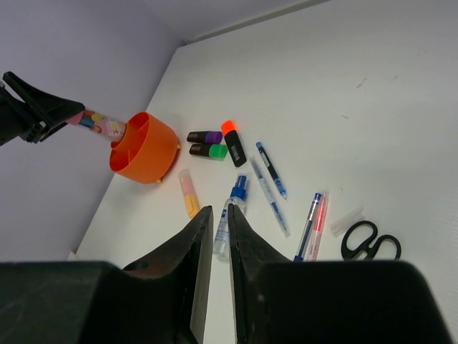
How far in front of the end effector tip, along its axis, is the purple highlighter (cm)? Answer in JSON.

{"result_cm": 32.7}

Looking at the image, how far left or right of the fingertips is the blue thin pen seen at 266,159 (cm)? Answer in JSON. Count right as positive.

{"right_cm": 6.3}

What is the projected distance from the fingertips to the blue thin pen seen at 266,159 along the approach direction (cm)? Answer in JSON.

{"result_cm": 22.2}

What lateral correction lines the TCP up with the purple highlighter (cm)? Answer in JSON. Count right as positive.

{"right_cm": -3.1}

